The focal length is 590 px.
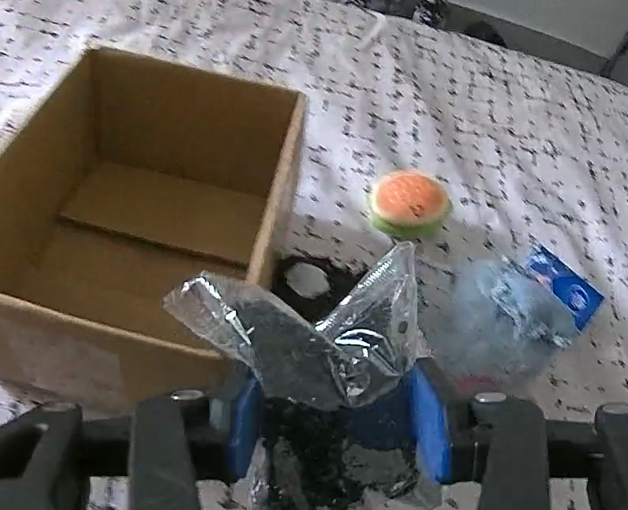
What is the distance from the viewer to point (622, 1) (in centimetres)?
140.9

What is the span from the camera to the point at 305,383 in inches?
5.20

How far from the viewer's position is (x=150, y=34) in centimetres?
50.5

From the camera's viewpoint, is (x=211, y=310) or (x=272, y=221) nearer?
(x=211, y=310)

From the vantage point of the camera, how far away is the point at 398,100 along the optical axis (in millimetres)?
526

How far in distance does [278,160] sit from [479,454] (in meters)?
0.304

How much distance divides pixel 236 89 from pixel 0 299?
19.6 cm

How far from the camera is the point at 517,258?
1.442ft

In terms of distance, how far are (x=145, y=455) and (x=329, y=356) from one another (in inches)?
2.51

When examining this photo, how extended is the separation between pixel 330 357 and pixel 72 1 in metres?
0.530

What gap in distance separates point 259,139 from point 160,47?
0.198 metres

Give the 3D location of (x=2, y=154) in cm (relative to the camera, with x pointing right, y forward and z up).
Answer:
(-16.0, 26.7, 5.0)

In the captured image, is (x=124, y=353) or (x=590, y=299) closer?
(x=124, y=353)

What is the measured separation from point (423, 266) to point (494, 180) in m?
0.137

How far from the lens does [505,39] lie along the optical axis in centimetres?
150.1

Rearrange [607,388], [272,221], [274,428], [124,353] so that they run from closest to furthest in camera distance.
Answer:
[274,428], [124,353], [272,221], [607,388]

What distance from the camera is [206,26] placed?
0.531m

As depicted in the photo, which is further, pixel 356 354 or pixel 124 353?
pixel 124 353

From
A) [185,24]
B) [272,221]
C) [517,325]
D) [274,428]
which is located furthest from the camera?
[185,24]

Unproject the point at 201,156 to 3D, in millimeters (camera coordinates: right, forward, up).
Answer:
(-76, 386, 66)

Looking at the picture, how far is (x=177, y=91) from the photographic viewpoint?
35.3 cm

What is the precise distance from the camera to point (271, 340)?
137 mm

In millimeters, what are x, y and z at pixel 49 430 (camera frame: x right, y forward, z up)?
(-43, 85, -29)
